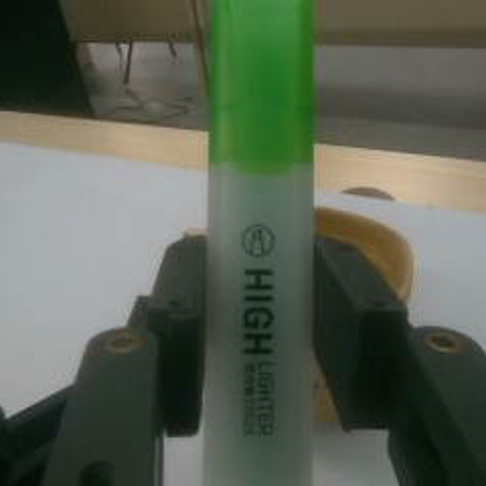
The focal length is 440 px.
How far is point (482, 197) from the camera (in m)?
0.34
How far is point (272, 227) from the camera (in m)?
0.08
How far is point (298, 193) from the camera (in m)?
0.08
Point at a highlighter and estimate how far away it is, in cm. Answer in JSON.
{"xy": [258, 399], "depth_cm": 8.2}
